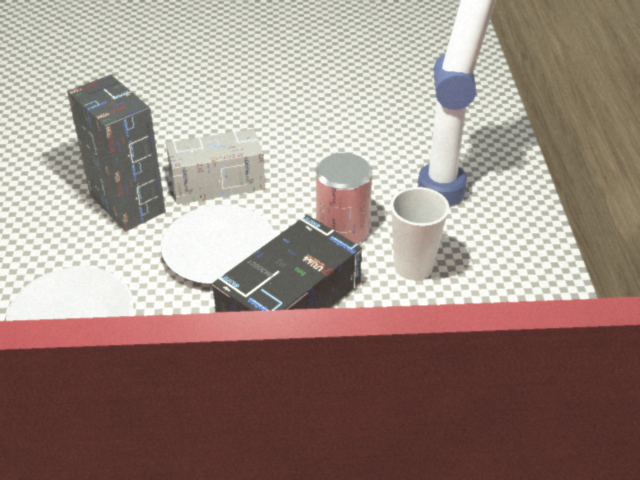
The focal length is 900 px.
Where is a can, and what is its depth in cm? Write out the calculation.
Position in the image: (344, 194)
Edge pixels: (340, 233), (345, 152)
Size in pixels = sqrt((345 - 340)^2 + (233 - 152)^2) = 81 px
True size: about 10.6 cm
Depth = focal length * true size / size in pixels = 900 * 10.6 / 81 = 117.8 cm
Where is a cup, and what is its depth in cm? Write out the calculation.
Position in the image: (417, 237)
Edge pixels: (420, 188), (420, 279)
Size in pixels = 279 - 188 = 91 px
True size: about 11.7 cm
Depth = focal length * true size / size in pixels = 900 * 11.7 / 91 = 115.7 cm
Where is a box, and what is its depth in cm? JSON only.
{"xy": [292, 272], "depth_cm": 108.2}
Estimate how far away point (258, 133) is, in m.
1.395
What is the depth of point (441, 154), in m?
1.221
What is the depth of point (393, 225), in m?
1.115
